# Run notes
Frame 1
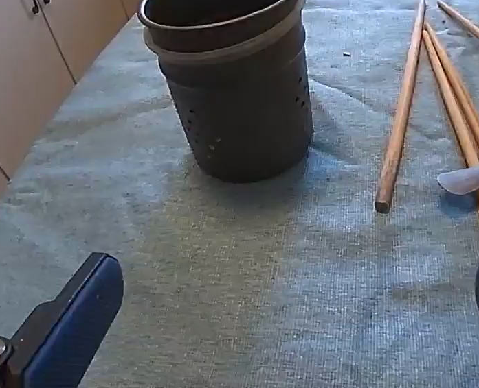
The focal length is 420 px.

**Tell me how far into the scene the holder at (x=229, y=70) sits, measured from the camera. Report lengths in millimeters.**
179

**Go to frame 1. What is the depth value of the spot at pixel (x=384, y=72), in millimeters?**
273

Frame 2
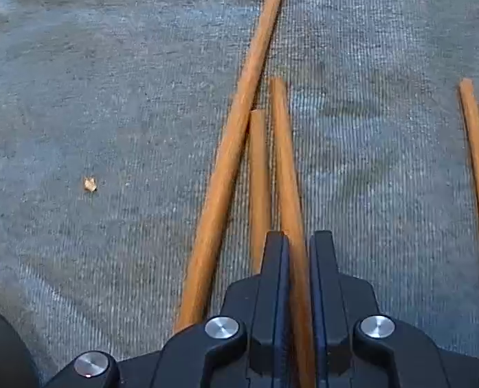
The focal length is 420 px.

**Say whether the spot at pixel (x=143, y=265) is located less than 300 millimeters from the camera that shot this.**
Yes

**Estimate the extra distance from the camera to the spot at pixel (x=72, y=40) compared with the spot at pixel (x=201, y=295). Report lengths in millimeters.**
30

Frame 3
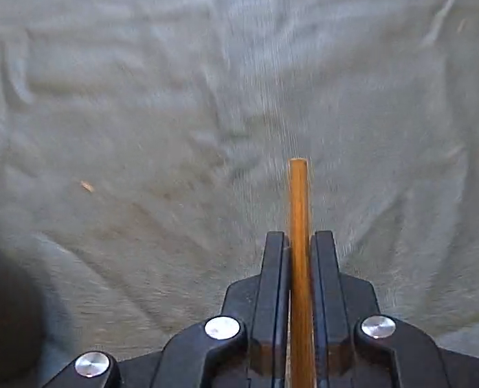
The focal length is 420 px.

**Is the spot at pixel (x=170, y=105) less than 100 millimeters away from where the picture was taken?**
No

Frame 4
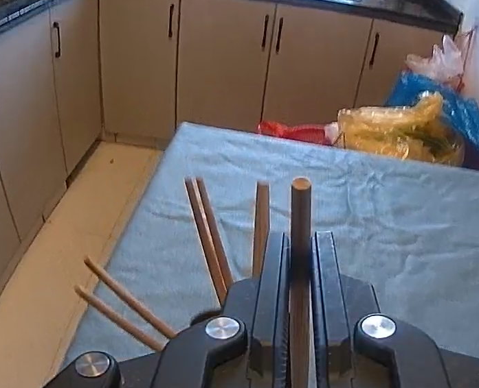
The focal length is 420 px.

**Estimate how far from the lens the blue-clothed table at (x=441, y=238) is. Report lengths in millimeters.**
553

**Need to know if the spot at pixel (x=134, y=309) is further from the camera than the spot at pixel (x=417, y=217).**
No

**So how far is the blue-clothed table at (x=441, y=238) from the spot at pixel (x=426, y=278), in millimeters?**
88

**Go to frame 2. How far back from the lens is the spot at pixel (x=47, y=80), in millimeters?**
161

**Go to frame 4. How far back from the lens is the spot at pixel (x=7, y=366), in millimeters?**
1011

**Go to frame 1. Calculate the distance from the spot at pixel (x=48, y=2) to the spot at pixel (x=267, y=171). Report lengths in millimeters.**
1098

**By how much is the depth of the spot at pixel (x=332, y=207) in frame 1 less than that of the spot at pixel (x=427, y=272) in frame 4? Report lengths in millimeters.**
291

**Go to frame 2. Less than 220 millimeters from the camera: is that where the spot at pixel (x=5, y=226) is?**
Yes

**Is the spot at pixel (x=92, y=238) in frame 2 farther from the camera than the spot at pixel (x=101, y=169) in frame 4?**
No

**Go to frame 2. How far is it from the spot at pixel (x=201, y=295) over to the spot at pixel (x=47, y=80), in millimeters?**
108

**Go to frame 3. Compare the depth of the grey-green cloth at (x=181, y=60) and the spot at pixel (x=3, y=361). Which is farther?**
grey-green cloth at (x=181, y=60)

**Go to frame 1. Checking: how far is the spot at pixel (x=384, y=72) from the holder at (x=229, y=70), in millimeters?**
144

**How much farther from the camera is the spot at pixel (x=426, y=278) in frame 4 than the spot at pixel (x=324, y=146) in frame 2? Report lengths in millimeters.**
355

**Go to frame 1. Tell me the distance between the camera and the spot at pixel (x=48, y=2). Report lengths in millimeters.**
1019

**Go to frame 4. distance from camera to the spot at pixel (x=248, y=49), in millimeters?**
1555

